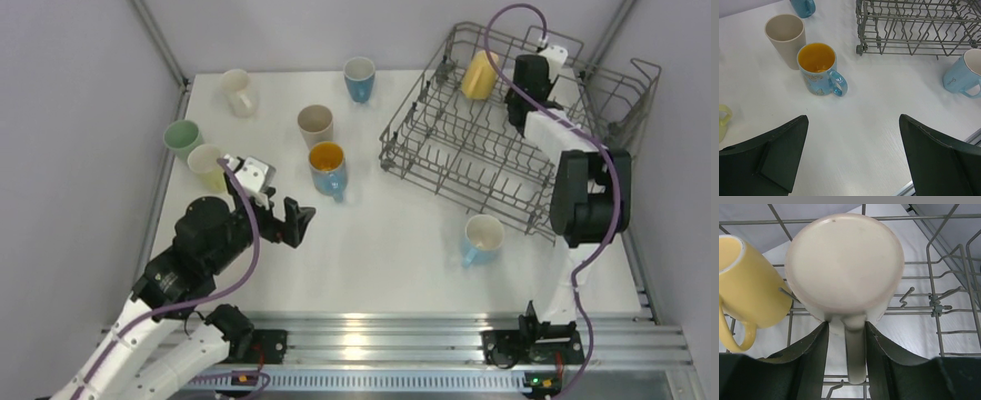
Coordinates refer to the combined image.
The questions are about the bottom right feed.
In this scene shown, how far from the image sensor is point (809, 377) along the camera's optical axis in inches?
2.94

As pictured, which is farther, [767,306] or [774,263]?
[774,263]

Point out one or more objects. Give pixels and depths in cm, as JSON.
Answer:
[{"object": "upturned cream mug", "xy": [844, 265], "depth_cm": 12.6}, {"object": "yellow mug", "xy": [747, 285], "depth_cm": 16.0}]

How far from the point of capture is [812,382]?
0.080m

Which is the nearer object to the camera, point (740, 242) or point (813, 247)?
point (813, 247)

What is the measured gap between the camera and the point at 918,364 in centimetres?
4.1

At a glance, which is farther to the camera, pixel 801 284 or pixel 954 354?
pixel 954 354

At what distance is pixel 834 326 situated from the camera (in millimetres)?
147

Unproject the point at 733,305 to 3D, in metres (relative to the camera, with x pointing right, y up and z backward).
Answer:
(-0.117, -0.002, -0.161)

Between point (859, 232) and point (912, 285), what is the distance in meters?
0.175

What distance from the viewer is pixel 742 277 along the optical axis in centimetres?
15.3

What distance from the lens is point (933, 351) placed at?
0.246 m

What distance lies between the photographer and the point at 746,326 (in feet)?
0.634

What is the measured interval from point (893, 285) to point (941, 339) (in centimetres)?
15.5

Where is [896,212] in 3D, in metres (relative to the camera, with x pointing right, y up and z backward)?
(0.090, 0.178, -0.312)

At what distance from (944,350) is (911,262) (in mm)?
154

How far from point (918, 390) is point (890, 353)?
0.034 meters

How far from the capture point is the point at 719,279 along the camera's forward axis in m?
0.143
